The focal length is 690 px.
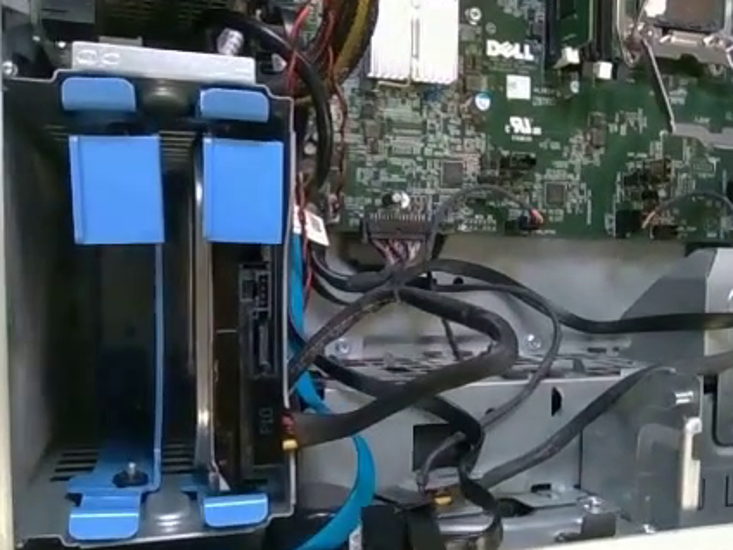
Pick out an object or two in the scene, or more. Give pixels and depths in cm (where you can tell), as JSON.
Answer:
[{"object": "disk", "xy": [253, 331], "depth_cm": 18.0}, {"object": "motherboard", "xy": [550, 121], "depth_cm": 35.9}, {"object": "blue wire", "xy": [360, 485]}]

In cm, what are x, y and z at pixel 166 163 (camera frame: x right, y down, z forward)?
(-5.3, -2.9, 18.1)

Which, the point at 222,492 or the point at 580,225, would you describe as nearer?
the point at 222,492

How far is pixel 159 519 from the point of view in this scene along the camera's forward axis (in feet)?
0.575

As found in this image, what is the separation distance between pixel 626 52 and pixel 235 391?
0.298 metres

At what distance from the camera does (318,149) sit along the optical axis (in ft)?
0.829

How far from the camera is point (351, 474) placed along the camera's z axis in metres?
0.237

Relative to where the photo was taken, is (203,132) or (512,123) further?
(512,123)

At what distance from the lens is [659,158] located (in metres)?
0.381

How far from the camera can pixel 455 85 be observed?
341 millimetres

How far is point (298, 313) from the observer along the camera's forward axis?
0.243 meters

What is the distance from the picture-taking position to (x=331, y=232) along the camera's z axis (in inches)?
13.05

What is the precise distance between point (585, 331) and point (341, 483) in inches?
6.57

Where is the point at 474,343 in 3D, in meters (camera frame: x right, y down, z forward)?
(0.055, 0.036, 0.354)

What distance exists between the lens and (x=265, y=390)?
7.03 inches

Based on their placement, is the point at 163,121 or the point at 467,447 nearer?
the point at 163,121

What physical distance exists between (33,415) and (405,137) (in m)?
0.209

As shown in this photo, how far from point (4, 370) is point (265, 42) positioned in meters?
0.143
